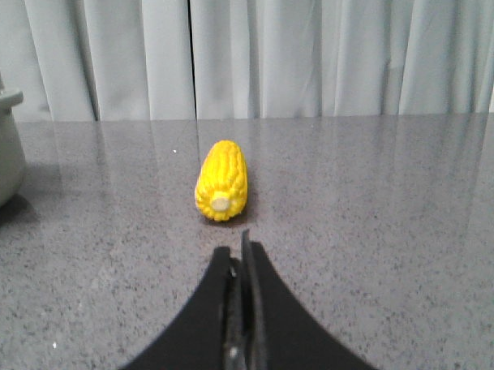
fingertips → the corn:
9.7 inches
